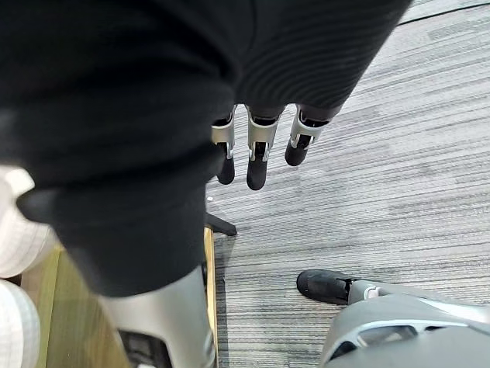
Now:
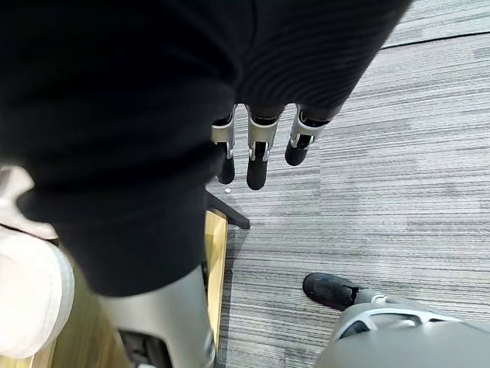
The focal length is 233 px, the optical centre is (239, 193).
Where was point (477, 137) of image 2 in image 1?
[444, 115]
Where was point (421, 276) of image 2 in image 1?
[410, 258]
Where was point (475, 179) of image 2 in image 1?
[448, 156]
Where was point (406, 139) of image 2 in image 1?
[376, 126]
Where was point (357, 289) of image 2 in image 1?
[350, 280]
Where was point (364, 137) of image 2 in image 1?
[336, 129]
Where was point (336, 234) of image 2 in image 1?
[322, 229]
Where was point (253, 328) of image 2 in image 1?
[252, 335]
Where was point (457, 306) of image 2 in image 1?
[449, 283]
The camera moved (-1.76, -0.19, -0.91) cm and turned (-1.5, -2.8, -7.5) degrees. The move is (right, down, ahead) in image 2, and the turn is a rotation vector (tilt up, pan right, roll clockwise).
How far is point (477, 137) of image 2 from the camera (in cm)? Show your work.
In image 1: (444, 115)
Lens distortion: too large to triangulate
Depth: about 49.1 cm
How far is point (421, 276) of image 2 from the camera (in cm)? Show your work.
In image 1: (410, 258)
Lens distortion: small
Without the rotation = (410, 258) rotated by (1.5, 2.8, 7.5) degrees = (417, 277)
Shift in x = 417 - 421 = -4 px, too small to triangulate
Depth: about 46.4 cm
